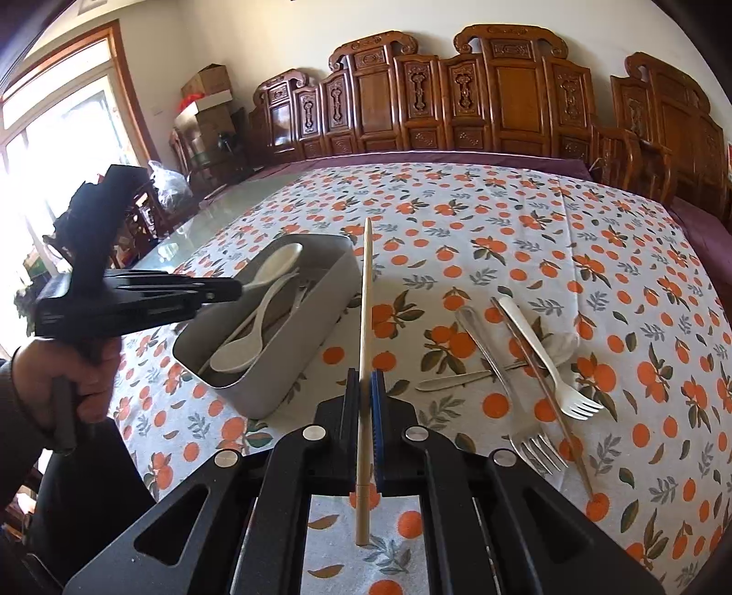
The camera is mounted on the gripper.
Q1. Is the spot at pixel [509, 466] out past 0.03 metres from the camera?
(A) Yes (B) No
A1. A

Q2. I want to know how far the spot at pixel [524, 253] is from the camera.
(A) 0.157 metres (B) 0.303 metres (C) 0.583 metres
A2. B

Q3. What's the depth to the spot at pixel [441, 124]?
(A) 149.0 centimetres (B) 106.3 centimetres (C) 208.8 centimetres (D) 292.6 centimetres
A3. B

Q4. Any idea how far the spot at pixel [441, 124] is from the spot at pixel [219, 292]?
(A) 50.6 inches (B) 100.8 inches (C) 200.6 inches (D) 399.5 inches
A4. A

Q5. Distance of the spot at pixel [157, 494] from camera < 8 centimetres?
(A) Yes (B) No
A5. B

